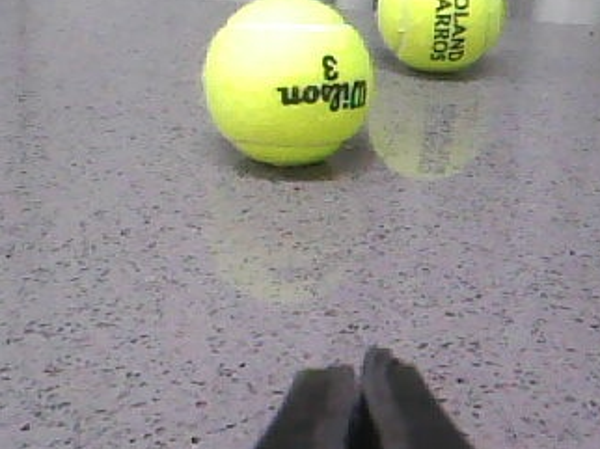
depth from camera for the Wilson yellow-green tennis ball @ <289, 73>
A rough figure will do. I'd say 34 centimetres.
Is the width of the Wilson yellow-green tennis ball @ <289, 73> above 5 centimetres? yes
